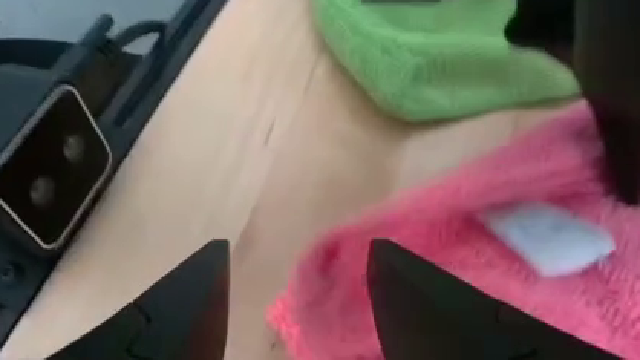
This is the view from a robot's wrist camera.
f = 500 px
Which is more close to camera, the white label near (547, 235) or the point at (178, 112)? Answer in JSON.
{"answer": "white label near (547, 235)"}
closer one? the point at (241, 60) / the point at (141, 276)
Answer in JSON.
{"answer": "point at (141, 276)"}
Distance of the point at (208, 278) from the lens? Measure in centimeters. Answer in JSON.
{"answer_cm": 8.2}
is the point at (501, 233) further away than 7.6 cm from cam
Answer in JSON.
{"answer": true}
